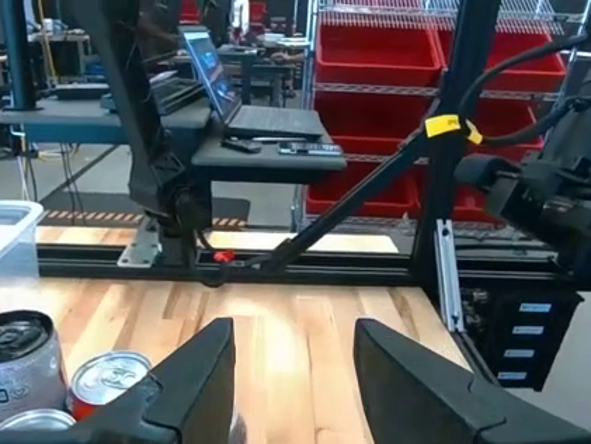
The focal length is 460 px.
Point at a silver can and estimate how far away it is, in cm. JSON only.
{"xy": [9, 344], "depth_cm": 28.1}
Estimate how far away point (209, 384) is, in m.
0.074
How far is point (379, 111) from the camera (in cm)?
251.5
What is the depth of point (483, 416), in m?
0.062
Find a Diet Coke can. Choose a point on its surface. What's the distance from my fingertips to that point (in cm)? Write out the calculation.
Where the fingertips would meet: at (297, 337), depth ≈ 11.0 cm
Diet Coke can: at (105, 377), depth ≈ 30.2 cm
Ahead = object depth - fingertip depth = 30.2 - 11.0 = 19.2 cm
Right of the fingertips ≈ -10.9 cm
Down from the fingertips ≈ 6.1 cm
Straight-line distance = √(ahead² + right² + down²) = √(19.2² + (-10.9)² + 6.1²) = 22.9 cm
